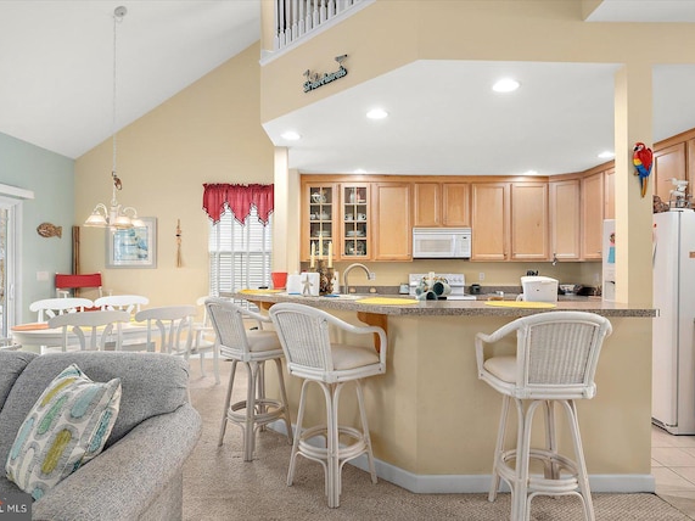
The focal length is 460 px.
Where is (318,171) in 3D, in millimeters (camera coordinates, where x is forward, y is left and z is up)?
(5501, 351, 1068)

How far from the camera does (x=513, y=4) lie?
2570 mm

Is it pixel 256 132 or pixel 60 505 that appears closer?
pixel 60 505

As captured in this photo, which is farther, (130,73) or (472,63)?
(130,73)

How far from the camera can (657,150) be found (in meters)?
4.21

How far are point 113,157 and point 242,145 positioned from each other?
1.71m

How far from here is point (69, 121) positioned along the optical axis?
5.31m

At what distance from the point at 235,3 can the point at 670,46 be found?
4187 millimetres

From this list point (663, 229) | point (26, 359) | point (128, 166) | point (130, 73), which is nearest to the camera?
point (26, 359)

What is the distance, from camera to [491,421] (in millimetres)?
2475

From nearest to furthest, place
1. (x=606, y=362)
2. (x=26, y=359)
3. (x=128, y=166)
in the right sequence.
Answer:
1. (x=26, y=359)
2. (x=606, y=362)
3. (x=128, y=166)

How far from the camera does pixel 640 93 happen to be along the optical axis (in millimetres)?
2590

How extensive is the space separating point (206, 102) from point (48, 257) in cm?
279

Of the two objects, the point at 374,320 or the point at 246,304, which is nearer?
the point at 374,320

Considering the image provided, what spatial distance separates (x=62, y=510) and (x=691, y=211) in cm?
394

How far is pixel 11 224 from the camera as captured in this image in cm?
506

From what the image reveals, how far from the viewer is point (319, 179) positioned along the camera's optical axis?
18.8 feet

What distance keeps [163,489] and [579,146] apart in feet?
14.0

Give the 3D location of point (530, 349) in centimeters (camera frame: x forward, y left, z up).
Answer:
(194, -76, -37)

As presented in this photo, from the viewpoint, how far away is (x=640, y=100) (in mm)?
2590

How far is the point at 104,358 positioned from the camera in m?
1.74

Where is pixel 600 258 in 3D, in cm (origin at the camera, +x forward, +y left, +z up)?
(515, -279, 2)

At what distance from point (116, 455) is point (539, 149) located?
4.27 metres
